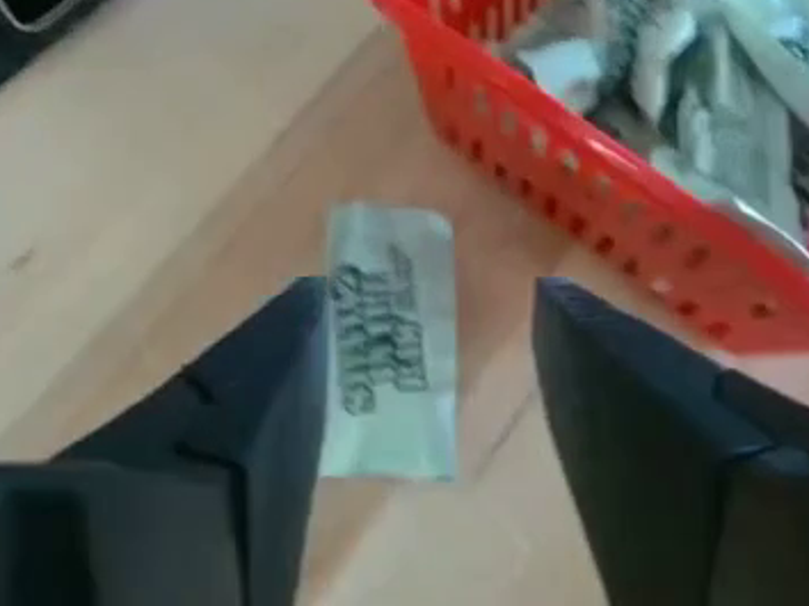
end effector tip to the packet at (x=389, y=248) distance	6 cm
